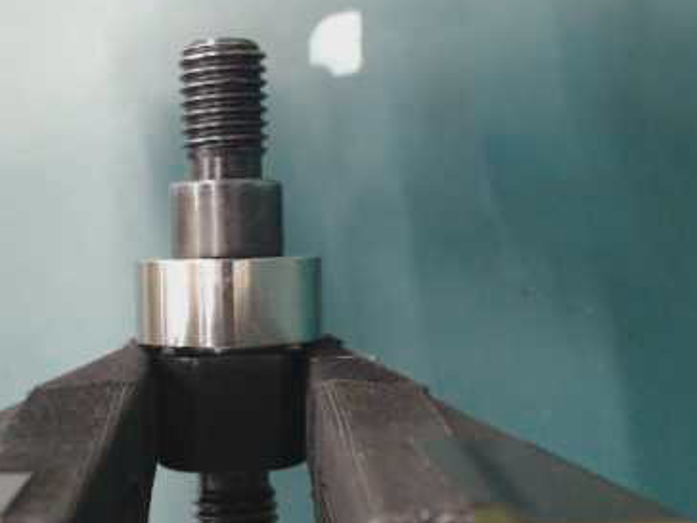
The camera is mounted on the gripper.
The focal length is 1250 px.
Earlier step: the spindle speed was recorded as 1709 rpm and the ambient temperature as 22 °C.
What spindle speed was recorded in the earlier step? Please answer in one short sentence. The recorded spindle speed was 1709 rpm.
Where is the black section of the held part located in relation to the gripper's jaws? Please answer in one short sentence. The black section is between the two jaws of the gripper.
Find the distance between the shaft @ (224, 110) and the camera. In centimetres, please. about 15.8 cm
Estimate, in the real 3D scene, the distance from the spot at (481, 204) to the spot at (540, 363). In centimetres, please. about 3.7 cm
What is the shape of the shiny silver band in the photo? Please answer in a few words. A short, round ring
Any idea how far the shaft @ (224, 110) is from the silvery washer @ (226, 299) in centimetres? about 2.4 cm
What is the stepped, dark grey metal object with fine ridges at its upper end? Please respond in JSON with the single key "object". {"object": "threaded shaft"}
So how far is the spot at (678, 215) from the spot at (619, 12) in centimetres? about 5.1 cm
